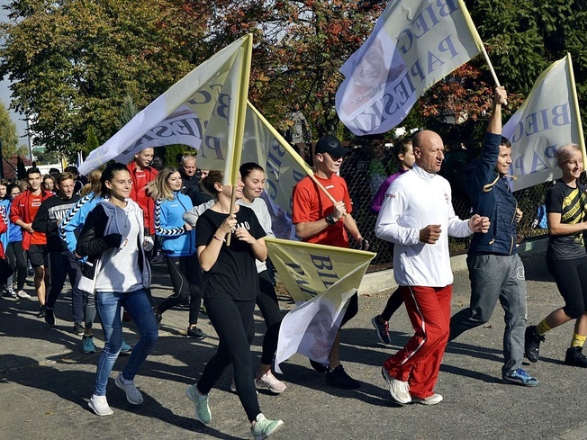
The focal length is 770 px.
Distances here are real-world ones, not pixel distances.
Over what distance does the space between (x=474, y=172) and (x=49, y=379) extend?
13.3 ft

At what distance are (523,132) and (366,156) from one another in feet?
12.7

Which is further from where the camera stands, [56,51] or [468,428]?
[56,51]

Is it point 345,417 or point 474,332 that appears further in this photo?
point 474,332

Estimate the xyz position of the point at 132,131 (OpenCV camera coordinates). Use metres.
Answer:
(-1.20, -0.66, 5.74)

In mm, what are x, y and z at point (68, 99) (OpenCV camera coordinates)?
(-11477, -6164, 39408)

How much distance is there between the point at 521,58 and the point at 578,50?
1.32 metres

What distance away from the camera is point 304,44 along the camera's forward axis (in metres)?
13.1

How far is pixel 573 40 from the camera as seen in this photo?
13.5 metres

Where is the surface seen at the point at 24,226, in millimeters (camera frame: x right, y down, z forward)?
(-3639, 85, 10439)

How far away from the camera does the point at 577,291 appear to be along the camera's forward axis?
6.24 metres

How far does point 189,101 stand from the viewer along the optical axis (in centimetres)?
560

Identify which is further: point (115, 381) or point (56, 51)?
point (56, 51)

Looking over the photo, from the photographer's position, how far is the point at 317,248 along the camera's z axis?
5517mm

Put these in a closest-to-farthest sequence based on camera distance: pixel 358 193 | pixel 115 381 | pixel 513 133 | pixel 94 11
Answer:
pixel 115 381
pixel 513 133
pixel 358 193
pixel 94 11

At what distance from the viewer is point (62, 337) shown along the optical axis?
27.8 ft

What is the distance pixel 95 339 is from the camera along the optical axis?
8233 millimetres

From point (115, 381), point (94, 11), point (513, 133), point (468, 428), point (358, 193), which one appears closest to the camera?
point (468, 428)

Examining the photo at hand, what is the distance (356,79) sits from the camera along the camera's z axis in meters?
6.40

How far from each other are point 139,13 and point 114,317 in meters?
34.9

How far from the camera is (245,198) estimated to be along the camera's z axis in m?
5.84

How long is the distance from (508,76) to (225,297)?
9358 millimetres

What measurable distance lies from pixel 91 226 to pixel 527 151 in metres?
3.87
